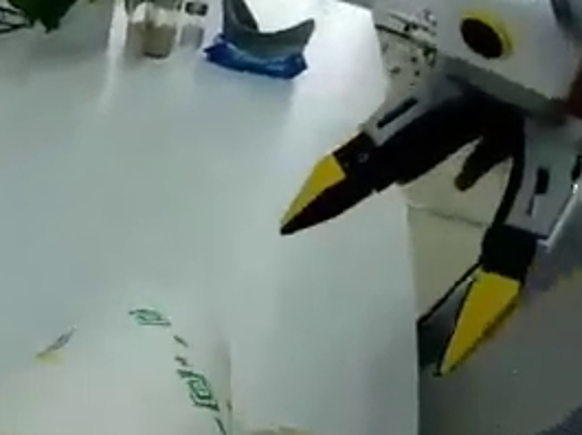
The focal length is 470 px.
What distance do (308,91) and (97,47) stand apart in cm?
38.3

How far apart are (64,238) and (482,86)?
0.329 meters

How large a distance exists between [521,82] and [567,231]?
20.1 cm

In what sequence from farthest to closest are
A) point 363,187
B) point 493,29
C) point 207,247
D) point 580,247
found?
point 207,247 > point 580,247 > point 363,187 > point 493,29

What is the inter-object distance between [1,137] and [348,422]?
1.514ft

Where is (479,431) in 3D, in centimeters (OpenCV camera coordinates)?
(14.8, 15.8, 30.5)

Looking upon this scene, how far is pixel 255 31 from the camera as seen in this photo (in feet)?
2.447

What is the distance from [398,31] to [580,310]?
4.981 metres

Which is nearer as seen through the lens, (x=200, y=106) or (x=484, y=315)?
(x=484, y=315)

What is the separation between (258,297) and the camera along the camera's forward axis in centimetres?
36.5

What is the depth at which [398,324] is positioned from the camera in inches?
15.10

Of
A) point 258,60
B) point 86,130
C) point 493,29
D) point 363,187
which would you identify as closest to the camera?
point 493,29

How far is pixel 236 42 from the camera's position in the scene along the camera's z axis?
30.21 inches

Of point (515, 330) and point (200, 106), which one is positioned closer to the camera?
point (515, 330)

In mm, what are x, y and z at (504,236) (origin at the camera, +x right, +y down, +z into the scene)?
(96, 8, 193)

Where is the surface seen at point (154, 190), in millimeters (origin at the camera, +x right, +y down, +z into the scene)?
(-133, -27, 442)

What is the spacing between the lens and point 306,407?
0.296m

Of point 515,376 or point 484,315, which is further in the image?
point 515,376

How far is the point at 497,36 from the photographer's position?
6.78 inches

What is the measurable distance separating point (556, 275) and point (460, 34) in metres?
0.231

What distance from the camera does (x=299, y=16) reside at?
1294 millimetres

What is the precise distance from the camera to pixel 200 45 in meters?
0.831

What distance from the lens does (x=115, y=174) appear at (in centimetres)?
44.5
